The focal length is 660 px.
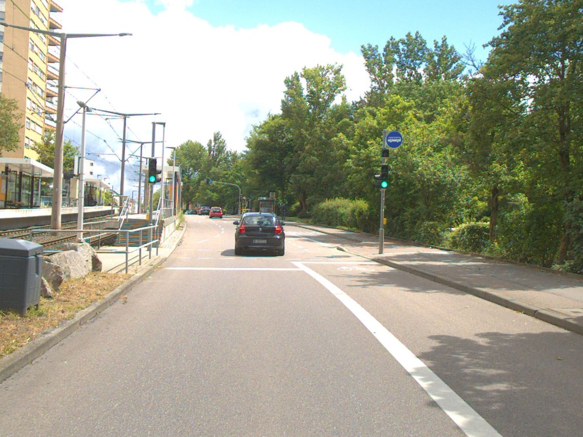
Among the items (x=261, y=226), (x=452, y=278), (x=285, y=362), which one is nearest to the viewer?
(x=285, y=362)

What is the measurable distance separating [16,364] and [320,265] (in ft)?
42.5

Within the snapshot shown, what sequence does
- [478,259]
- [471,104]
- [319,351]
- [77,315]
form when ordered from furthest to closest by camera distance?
[478,259] → [471,104] → [77,315] → [319,351]

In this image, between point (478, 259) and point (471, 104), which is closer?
point (471, 104)

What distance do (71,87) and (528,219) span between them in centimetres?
2381

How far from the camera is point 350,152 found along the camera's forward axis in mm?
39498

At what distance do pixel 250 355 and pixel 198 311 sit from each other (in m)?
3.30

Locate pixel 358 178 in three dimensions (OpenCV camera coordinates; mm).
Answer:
(3631, -2065, 36017)

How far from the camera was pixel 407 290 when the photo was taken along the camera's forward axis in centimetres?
1315

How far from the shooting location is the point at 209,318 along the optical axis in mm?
9317

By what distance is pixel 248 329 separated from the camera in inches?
343

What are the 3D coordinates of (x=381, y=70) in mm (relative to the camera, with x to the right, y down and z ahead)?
(10622, -16725, 78607)

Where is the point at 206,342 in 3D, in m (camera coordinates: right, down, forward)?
(-0.98, 1.37, 7.69)

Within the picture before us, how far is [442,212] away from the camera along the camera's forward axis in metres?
30.4

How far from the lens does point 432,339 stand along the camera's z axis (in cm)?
818

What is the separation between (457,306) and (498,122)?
29.3 ft

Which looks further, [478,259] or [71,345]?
[478,259]

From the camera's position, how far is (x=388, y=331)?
28.3 feet

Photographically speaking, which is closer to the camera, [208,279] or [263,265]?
[208,279]

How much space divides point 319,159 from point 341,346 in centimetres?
5989

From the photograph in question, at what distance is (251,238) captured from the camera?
70.2 ft

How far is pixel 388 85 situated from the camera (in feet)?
251

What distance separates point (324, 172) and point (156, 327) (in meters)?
55.8
